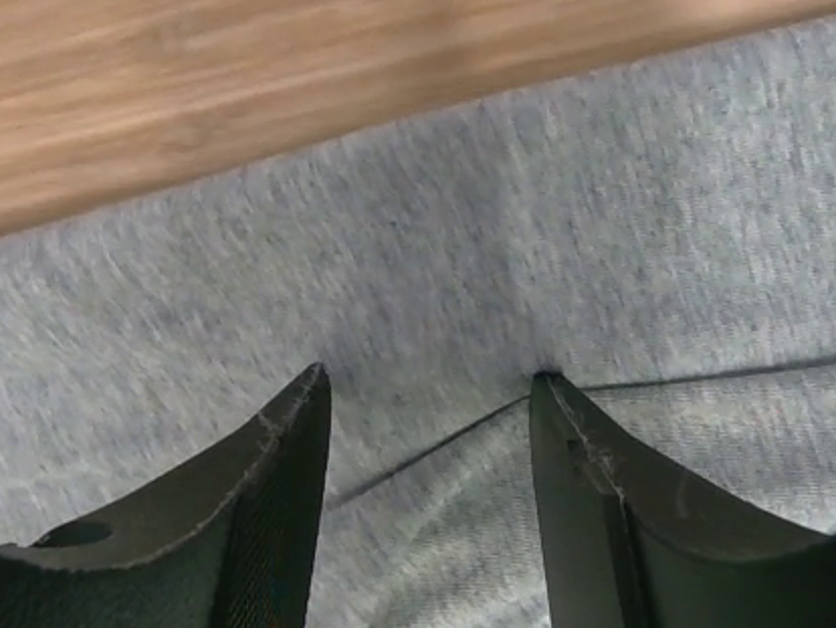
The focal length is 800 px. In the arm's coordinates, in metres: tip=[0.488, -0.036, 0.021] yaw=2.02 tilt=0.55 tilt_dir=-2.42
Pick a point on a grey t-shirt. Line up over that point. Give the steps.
Grey t-shirt: pixel (776, 182)
Going straight down, the gripper lands at: (442, 371)
Error right in the image: about 0.057 m
Error up in the image: about 0.040 m
Image right, in the arm's axes = (cos(yaw), sin(yaw)) = (cos(2.02), sin(2.02)) = (-0.434, 0.901)
Image up, in the arm's axes = (-sin(yaw), cos(yaw)) = (-0.901, -0.434)
Move = error right * image right + error up * image up = 0.057 * (-0.434, 0.901) + 0.040 * (-0.901, -0.434) = (-0.061, 0.034) m
Target = tip + move = (0.488, -0.036) + (-0.061, 0.034) = (0.427, -0.002) m
Distance to move = sqrt((-0.061)^2 + 0.034^2) = 0.070 m
Lined up already (within 0.02 m)? 0.070 >= 0.02, so no
